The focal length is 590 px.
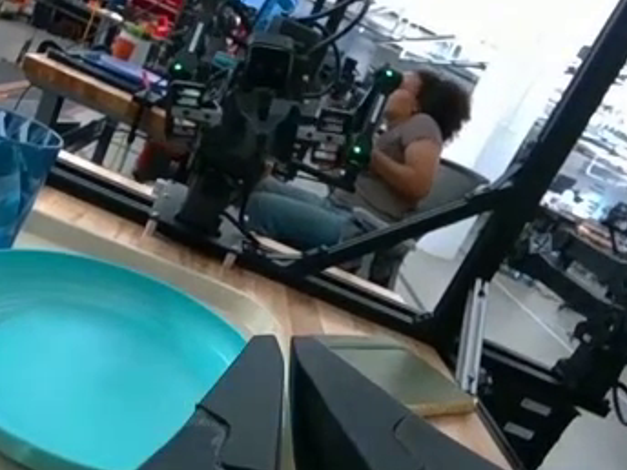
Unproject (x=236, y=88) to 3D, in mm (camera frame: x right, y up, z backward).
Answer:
(-86, 159, -647)

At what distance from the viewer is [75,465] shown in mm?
272

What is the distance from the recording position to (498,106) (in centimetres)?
469.1

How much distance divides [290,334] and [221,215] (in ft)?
0.629

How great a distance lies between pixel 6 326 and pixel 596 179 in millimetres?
4863

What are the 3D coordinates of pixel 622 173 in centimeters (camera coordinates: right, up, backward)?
(222.6, 43.5, -458.9)

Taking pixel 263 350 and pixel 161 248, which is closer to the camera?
pixel 263 350

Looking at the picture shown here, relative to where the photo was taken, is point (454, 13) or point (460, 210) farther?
point (454, 13)

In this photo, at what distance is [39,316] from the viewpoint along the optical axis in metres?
0.409

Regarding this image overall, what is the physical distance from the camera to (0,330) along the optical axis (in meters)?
0.375

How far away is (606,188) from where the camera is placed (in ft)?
15.199

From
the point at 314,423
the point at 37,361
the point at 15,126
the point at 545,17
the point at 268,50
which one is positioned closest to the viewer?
the point at 314,423

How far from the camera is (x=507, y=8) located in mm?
4663

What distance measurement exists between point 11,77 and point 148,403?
489.9cm

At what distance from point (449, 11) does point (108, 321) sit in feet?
15.977

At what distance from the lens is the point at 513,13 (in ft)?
15.307

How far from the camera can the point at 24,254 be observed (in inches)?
16.90
